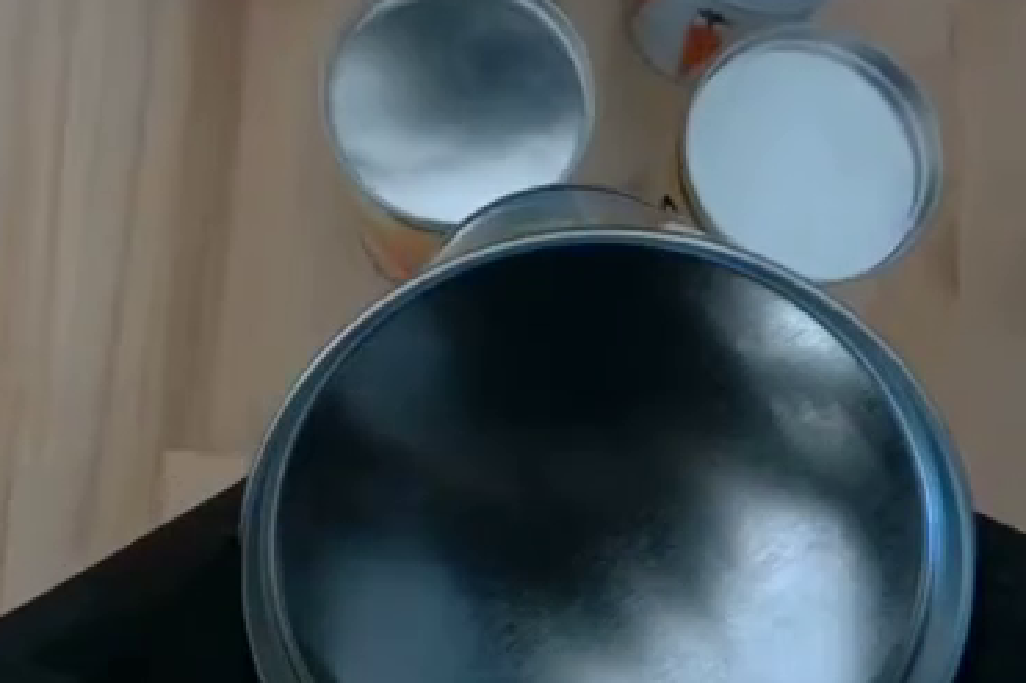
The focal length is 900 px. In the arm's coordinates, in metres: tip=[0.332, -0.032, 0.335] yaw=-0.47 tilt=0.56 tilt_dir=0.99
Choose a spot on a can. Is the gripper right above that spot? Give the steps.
Can: at (604, 537)
Where the gripper would land: (595, 521)
Error right in the picture: about -0.004 m
Error up in the picture: about -0.002 m
Picture right, in the arm's axes = (cos(yaw), sin(yaw)) = (cos(-0.47), sin(-0.47)) = (0.892, -0.453)
Picture up, in the arm's axes = (-sin(yaw), cos(yaw)) = (0.453, 0.892)
Move = error right * picture right + error up * picture up = -0.004 * (0.892, -0.453) + (-0.002) * (0.453, 0.892) = (-0.004, 0.000) m
Target = tip + move = (0.332, -0.032) + (-0.004, 0.000) = (0.328, -0.032) m
Distance to move = sqrt((-0.004)^2 + 0.000^2) = 0.004 m
Lined up (within 0.02 m)? 0.004 < 0.02, so yes
